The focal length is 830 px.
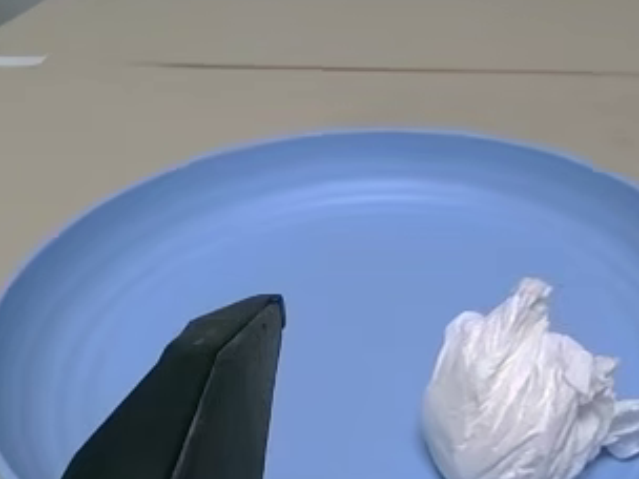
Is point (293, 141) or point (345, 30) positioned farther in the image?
point (345, 30)

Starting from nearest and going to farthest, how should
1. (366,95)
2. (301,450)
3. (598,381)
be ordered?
(598,381) → (301,450) → (366,95)

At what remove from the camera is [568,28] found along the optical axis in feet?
1.701

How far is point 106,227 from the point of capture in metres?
0.263

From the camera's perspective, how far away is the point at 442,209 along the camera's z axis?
0.927 ft

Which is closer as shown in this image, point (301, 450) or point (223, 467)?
point (223, 467)

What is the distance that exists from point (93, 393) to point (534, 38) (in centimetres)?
37.7

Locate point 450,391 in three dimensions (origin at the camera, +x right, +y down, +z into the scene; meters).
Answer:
(0.029, 0.033, 0.178)

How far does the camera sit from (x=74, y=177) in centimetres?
36.0

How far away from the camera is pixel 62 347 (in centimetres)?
22.8

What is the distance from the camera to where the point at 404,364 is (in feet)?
0.736

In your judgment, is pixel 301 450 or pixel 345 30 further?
pixel 345 30

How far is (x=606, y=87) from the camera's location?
16.64 inches

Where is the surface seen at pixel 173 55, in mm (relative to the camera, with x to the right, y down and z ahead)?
(-81, -106, 501)

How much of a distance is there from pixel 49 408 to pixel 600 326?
0.465 feet

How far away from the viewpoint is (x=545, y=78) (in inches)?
17.30

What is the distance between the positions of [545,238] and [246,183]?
10.4cm

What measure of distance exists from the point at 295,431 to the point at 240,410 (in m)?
0.104

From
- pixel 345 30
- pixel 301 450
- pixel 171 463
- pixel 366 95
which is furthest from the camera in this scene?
pixel 345 30

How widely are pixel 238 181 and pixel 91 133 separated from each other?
5.29 inches

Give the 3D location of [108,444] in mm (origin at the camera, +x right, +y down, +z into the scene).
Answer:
(-21, 21, 87)

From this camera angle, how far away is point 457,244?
0.268 m

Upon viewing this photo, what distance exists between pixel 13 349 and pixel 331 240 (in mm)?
104
